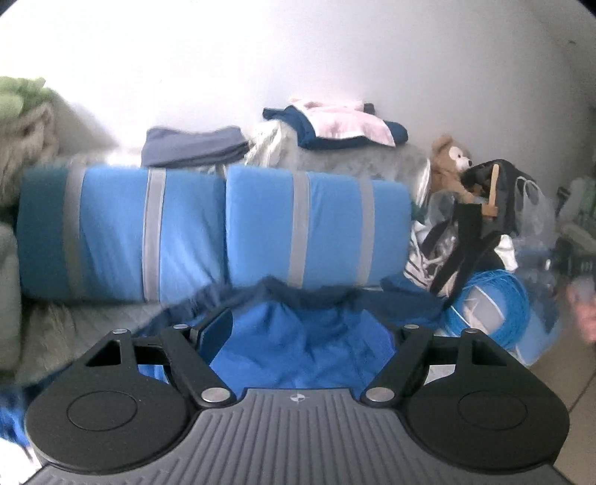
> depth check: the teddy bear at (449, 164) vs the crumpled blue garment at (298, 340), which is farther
I think the teddy bear.
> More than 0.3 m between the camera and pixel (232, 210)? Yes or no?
yes
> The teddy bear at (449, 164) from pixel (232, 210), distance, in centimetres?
Close to 89.6 cm.
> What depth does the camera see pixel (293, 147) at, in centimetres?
Close to 76.9 cm.
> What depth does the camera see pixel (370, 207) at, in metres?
It's about 0.771 m away.
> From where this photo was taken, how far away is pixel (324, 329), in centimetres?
Somewhere near 62.9 cm.
